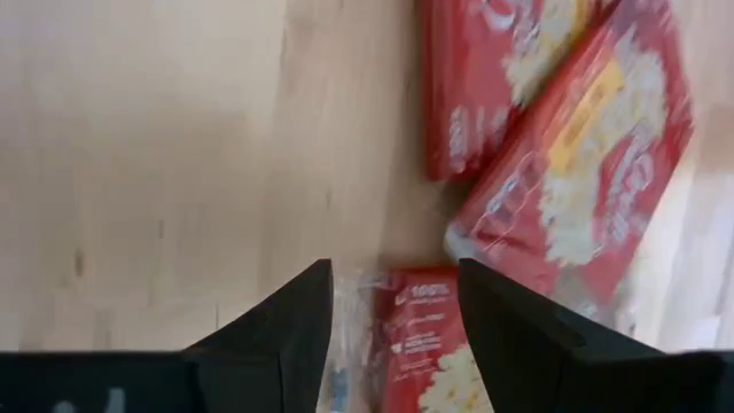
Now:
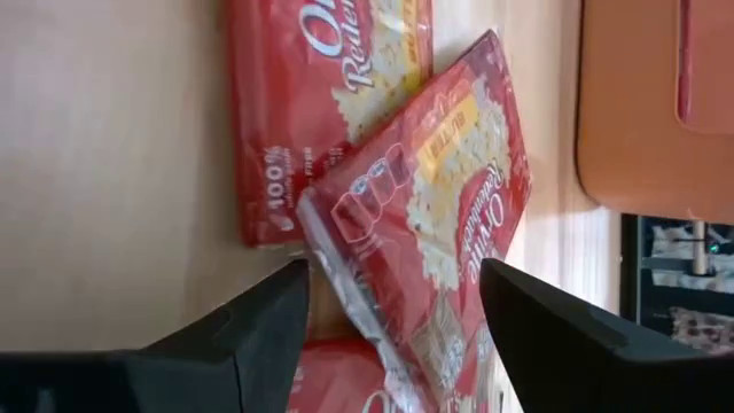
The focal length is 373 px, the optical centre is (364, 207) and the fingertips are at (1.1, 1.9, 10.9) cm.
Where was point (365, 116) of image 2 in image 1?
[529, 76]
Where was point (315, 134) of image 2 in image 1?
[487, 98]
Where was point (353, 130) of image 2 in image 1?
[518, 90]
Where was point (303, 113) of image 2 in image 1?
[478, 81]
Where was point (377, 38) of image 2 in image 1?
[548, 1]
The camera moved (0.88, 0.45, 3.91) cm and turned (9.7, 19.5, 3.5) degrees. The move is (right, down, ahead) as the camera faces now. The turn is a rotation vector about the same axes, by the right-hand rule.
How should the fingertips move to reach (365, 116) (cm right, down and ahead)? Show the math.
Same point in image 1: (529, 76)
Lens distortion: small
Corrected for the turn = (529, 76) rotated by (-9.7, -19.5, -3.5) degrees = (383, 146)
Shift in y = 146 - 116 = 30 px
Pixels from centre = 146 - 207 = -61 px
Depth = (focal length * move down - pixels from centre * move ahead) / shift = (373 * 0.45 - (-61) * 3.91) / 30 = (167.85 - (-238.51)) / 30 = 406.36 / 30 = 13.5 cm
Right of the camera = (x - centre x) * depth / focal length = (365 - 364) * 13.5 / 373 = 0.0 cm
Down from the camera = (y - centre y) * depth / focal length = (116 - 207) * 13.5 / 373 = -3.3 cm
Offset = (right, down, depth) - fingertips = (0.0, -3.3, 13.5) - (1.1, 1.9, 10.9) = (-1.1, -5.2, 2.6) cm
Between the fingers? no
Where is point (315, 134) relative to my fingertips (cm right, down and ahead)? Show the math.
Same point in image 1: (487, 98)
Lens distortion: small
Corrected for the turn = (487, 98) rotated by (-9.7, -19.5, -3.5) degrees = (349, 165)
Shift in x = 349 - 315 = 34 px
Pixels from centre = 349 - 364 = -15 px
Depth = (focal length * move right - pixels from centre * move ahead) / shift = (373 * 0.88 - (-15) * 3.91) / 34 = (328.24 - (-58.65)) / 34 = 386.89 / 34 = 11.4 cm
Right of the camera = (x - centre x) * depth / focal length = (315 - 364) * 11.4 / 373 = -1.5 cm
Down from the camera = (y - centre y) * depth / focal length = (134 - 207) * 11.4 / 373 = -2.2 cm
Offset = (right, down, depth) - fingertips = (-1.5, -2.2, 11.4) - (1.1, 1.9, 10.9) = (-2.6, -4.1, 0.5) cm
Between the fingers? no
